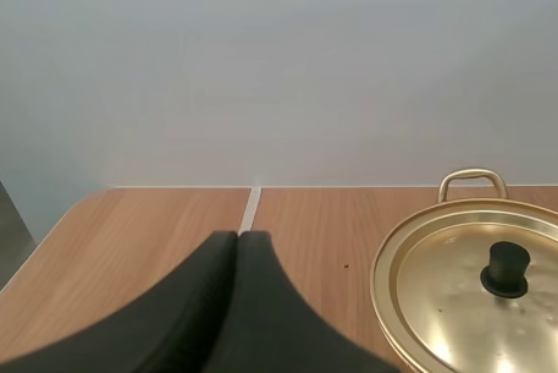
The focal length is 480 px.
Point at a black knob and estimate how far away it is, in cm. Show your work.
Location: (507, 269)
Edge pixels: (503, 296), (507, 241)
Apparent span = √((507 - 503)² + (296 - 241)²) = 55 px
Real span ≈ 3.3 cm
Distance = focal length · real span / apparent span = 480 · 3.3 / 55 = 28.8 cm
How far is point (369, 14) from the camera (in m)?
0.42
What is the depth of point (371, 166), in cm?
50.8
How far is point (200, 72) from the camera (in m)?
0.47
